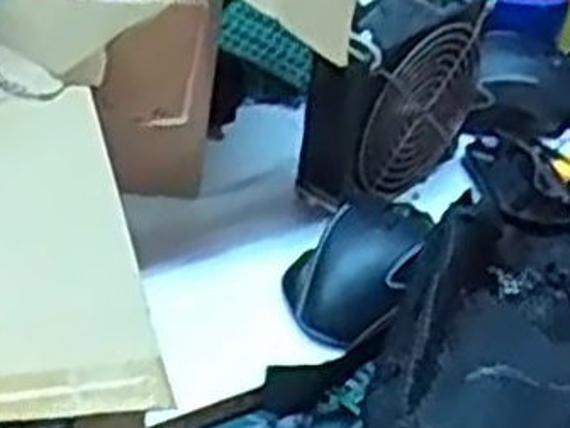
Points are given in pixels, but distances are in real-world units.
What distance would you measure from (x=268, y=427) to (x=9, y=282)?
0.177 m

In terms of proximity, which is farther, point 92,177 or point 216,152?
point 216,152

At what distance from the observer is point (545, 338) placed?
0.587 metres

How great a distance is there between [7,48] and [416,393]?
0.843 feet

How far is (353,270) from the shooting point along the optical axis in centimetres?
65.6

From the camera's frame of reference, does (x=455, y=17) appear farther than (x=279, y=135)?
No

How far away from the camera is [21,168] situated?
548mm

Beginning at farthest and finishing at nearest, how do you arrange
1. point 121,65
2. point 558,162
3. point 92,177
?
point 558,162 > point 121,65 > point 92,177

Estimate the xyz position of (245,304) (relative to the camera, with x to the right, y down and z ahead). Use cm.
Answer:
(-2.3, 5.1, 68.1)

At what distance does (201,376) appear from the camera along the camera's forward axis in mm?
638

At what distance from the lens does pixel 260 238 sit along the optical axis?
0.727m

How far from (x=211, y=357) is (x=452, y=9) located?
0.825ft

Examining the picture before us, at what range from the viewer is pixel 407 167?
75.1cm

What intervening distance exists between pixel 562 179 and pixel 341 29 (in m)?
0.189

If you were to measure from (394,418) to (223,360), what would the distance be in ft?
0.439

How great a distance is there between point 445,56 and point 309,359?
8.28 inches

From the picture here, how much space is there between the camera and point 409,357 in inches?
21.77

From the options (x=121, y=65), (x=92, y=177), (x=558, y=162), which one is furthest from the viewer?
(x=558, y=162)

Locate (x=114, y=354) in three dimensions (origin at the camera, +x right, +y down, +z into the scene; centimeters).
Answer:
(-6.5, 5.3, 45.6)

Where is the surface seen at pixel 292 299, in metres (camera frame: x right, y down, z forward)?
(0.004, 0.048, 0.669)

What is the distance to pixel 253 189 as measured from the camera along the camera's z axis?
765 mm

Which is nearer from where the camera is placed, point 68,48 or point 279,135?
point 68,48

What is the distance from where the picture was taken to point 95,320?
479 mm
